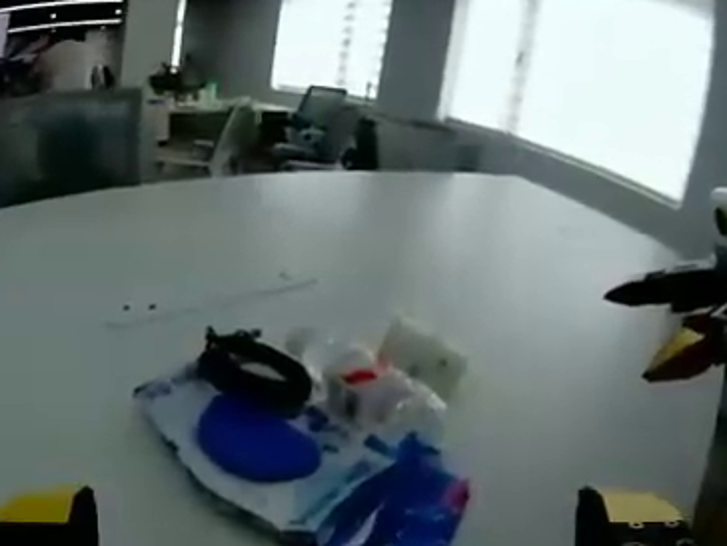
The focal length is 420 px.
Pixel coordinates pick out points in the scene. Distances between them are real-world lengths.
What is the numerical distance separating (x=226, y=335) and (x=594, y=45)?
2.45 metres

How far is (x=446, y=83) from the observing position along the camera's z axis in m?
2.73

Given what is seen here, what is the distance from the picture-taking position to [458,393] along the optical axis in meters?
0.40

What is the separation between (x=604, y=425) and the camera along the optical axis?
0.37 m

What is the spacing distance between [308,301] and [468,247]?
33.5 centimetres

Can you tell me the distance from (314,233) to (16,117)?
0.94 m

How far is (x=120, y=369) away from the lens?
14.62 inches

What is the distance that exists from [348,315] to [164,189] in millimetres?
594

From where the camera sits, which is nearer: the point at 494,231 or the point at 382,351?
the point at 382,351

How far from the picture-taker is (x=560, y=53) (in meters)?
2.07

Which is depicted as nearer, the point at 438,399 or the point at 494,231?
the point at 438,399

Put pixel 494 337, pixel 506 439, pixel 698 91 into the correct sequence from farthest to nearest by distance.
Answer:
1. pixel 698 91
2. pixel 494 337
3. pixel 506 439

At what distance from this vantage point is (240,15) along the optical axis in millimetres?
4498

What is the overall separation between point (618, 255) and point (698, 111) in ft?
4.78

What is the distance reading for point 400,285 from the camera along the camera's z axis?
0.58 metres

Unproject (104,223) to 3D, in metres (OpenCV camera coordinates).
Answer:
(-0.475, -0.096, 0.676)

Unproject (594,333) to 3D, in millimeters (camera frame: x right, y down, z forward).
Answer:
(320, 80, 523)

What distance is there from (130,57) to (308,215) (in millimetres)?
5300

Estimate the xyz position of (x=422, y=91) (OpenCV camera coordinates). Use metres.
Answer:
(0.427, -1.325, 2.878)

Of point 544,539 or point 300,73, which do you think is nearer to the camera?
point 544,539

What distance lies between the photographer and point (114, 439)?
29.8 centimetres

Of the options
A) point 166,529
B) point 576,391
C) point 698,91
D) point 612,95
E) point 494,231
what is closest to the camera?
point 166,529

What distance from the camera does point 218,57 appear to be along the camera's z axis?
16.493 ft
